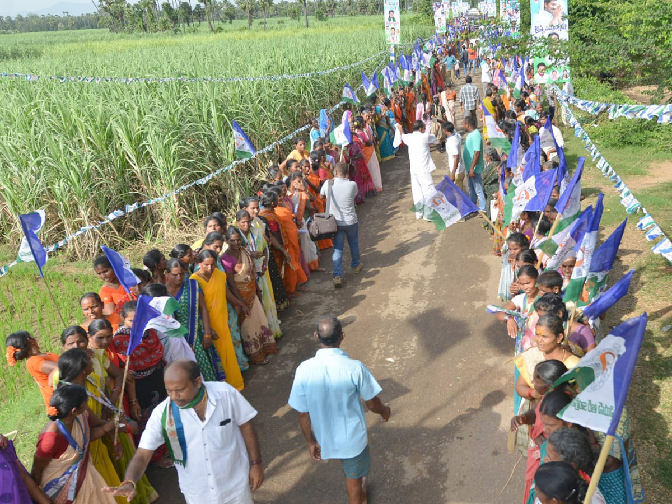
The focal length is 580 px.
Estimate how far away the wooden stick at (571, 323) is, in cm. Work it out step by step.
Opposite edges: (568, 302), (568, 341)
Real span ≈ 25.5 cm
Span in pixels = 341 − 302 = 39 px
Depth = focal length × real span / span in pixels = 580 × 25.5 / 39 = 379.2 cm
